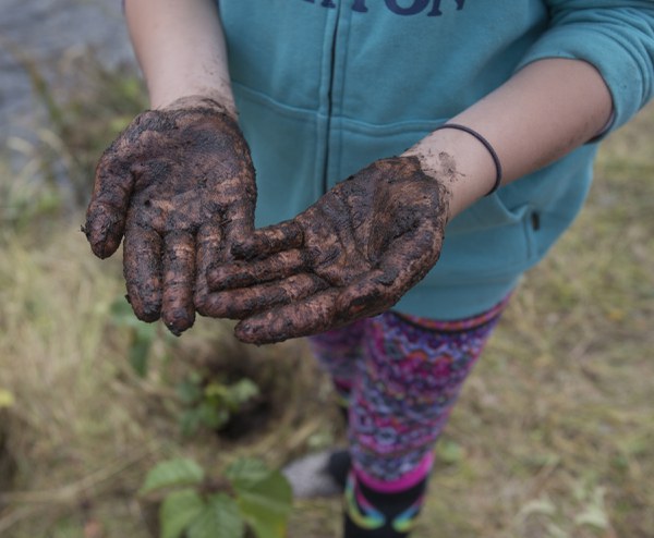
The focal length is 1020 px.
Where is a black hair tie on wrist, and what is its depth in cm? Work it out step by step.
Location: (485, 145)
Endpoints: (457, 123), (500, 183)
Apparent size = √((500 − 457)² + (183 − 123)²) = 74 px
Real size ≈ 4.8 cm
Distance = focal length × real size ÷ apparent size = 1020 × 4.8 ÷ 74 = 66.2 cm
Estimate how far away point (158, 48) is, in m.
0.738
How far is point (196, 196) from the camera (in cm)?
67.0
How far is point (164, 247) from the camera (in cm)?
65.1
